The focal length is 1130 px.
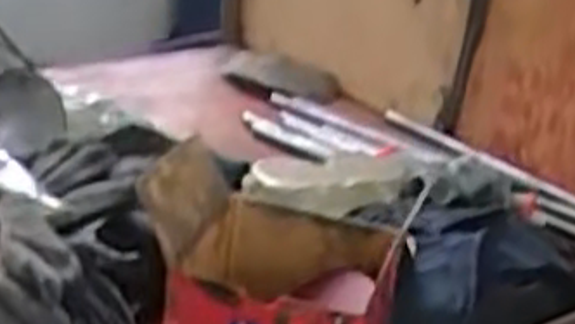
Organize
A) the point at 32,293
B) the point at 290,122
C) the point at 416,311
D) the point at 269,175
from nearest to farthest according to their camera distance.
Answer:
1. the point at 32,293
2. the point at 416,311
3. the point at 269,175
4. the point at 290,122

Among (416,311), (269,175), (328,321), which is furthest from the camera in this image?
(269,175)

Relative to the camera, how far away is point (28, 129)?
2.936 feet

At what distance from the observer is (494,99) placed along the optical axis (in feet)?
4.121

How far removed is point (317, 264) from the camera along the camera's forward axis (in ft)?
2.660

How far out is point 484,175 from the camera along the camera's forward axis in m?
1.078

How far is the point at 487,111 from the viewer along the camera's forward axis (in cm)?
128.2

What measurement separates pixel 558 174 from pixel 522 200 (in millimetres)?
160

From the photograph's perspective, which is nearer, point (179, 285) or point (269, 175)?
point (179, 285)

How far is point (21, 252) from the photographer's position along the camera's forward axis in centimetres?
74.6

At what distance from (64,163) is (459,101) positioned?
21.38 inches

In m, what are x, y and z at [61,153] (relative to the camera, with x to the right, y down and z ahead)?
(-0.179, -0.007, 0.902)

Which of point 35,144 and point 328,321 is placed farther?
point 35,144

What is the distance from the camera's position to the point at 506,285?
903 mm

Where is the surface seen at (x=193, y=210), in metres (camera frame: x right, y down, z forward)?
(-0.059, 0.030, 0.711)

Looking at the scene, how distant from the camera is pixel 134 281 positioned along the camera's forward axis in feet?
2.761

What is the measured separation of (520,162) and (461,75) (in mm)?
120

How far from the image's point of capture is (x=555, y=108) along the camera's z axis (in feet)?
4.110

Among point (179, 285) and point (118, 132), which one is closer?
point (179, 285)

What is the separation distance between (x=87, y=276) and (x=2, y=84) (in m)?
0.236

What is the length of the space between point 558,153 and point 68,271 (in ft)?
2.097

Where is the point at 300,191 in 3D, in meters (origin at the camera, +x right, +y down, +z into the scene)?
(0.012, 0.026, 1.016)

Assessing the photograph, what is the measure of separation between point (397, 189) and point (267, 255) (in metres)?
0.285
